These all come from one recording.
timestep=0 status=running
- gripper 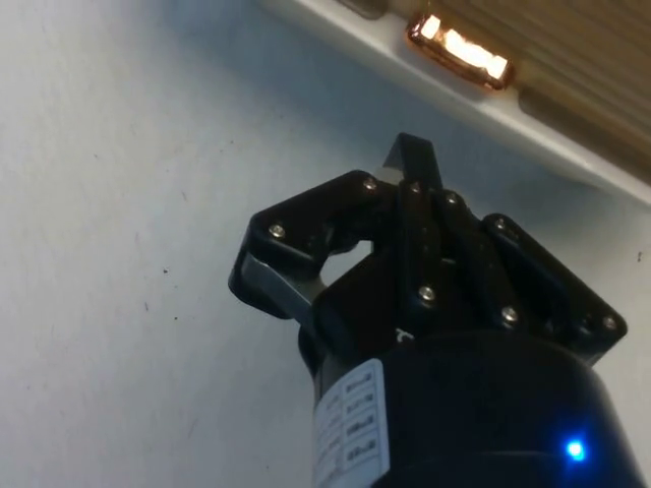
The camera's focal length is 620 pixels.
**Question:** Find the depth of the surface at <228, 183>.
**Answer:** 367 millimeters

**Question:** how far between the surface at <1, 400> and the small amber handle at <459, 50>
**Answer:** 331 millimeters

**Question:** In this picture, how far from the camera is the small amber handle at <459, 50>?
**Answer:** 219 millimeters

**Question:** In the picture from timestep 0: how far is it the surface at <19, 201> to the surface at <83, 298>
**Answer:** 67 millimeters

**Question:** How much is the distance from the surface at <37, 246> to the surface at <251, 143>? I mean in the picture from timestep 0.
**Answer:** 140 millimeters

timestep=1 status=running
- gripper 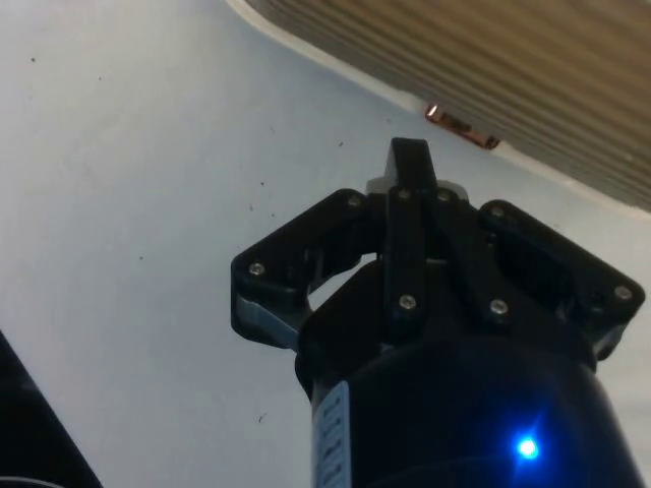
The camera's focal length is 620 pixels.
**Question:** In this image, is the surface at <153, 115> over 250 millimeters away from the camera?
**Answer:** Yes

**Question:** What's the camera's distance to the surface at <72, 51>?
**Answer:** 450 millimeters

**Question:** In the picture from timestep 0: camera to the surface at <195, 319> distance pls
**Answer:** 376 millimeters

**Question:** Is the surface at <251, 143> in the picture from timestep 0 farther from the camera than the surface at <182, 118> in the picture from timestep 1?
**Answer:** No

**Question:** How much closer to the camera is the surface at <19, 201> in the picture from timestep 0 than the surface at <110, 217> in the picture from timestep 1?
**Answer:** 158 millimeters

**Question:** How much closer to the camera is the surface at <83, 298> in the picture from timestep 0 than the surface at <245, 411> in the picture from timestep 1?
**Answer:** 262 millimeters

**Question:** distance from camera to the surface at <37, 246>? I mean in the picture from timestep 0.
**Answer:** 367 millimeters

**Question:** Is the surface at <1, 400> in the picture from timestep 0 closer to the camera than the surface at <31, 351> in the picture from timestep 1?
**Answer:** Yes

